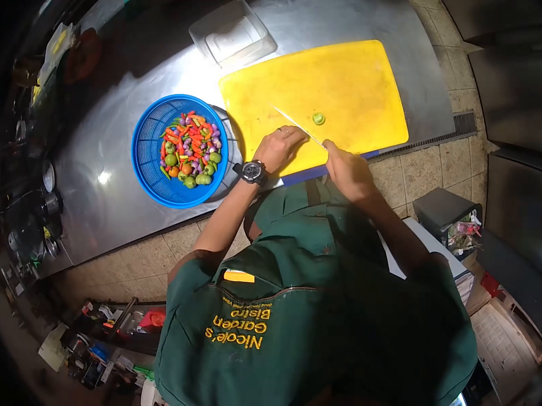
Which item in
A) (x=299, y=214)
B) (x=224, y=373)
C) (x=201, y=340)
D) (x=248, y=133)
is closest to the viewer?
(x=224, y=373)

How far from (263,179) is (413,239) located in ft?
1.14

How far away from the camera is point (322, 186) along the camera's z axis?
0.48 metres

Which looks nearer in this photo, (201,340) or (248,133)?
(201,340)

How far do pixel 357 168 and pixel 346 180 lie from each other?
3.3cm

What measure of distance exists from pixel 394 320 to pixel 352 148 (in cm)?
41.6

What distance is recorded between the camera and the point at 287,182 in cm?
53.7

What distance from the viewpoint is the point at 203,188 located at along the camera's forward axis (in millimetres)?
517

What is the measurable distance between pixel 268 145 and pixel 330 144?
128 millimetres

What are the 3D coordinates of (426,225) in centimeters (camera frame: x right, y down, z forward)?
(108.3, 15.8, 114.8)

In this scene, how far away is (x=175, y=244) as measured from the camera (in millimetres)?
1652

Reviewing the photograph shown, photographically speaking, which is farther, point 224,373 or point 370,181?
point 370,181

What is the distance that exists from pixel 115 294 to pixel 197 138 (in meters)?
2.95

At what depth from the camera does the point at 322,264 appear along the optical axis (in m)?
0.25

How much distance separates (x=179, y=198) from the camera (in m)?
0.51

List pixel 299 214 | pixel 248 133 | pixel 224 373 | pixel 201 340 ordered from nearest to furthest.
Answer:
pixel 224 373
pixel 201 340
pixel 299 214
pixel 248 133

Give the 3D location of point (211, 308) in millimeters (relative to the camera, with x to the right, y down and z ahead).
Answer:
(-75, 128, 222)

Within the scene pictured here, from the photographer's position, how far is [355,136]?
0.47 meters

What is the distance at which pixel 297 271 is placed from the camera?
251 mm

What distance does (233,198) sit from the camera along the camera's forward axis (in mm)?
424

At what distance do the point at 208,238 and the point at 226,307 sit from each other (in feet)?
0.57

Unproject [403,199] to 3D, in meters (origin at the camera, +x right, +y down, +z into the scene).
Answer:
(0.977, -0.024, 1.319)

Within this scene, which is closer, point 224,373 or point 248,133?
point 224,373
